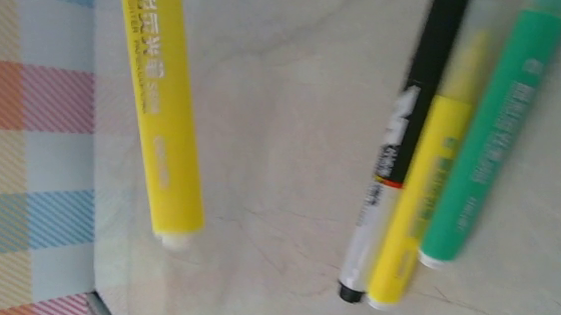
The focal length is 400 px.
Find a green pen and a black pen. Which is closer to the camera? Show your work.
Green pen: at (491, 136), depth ≈ 14.0 cm
Black pen: at (407, 136), depth ≈ 16.2 cm
Comparison: 14.0 < 16.2
Answer: green pen
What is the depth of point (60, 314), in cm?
62.7
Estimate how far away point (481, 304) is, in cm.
15.9
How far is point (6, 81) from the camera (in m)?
0.500
